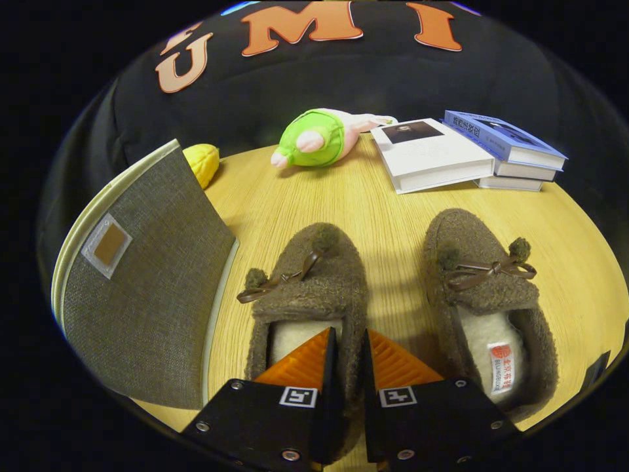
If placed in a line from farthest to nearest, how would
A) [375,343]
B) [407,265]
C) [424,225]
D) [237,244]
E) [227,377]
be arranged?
[237,244], [424,225], [407,265], [227,377], [375,343]

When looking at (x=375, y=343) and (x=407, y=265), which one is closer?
(x=375, y=343)

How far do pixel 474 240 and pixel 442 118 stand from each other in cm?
61.5

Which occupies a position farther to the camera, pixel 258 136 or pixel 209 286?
pixel 258 136

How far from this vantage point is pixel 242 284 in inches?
8.31

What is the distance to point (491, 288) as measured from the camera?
83mm

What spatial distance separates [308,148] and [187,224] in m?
0.198

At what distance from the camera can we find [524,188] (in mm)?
237

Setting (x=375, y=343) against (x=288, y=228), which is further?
(x=288, y=228)

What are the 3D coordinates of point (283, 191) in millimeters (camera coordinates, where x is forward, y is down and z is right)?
(346, -83, -53)

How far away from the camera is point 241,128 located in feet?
1.946

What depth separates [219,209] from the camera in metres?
0.348

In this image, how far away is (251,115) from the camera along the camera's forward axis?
0.556 meters

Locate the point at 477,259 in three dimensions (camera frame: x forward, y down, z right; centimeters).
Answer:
(10.7, 1.7, 10.3)

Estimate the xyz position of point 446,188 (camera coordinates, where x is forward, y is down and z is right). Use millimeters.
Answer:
(279, -88, 200)

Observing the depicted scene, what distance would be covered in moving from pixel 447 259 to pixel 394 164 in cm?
21.9

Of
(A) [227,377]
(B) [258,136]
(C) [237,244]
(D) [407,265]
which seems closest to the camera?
(A) [227,377]

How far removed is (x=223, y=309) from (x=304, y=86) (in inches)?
25.22

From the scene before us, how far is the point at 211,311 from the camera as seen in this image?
18.8 cm

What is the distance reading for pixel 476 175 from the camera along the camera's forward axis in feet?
0.783

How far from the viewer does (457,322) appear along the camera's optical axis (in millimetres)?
90

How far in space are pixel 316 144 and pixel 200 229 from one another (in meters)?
0.201

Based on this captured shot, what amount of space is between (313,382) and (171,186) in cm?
19.8
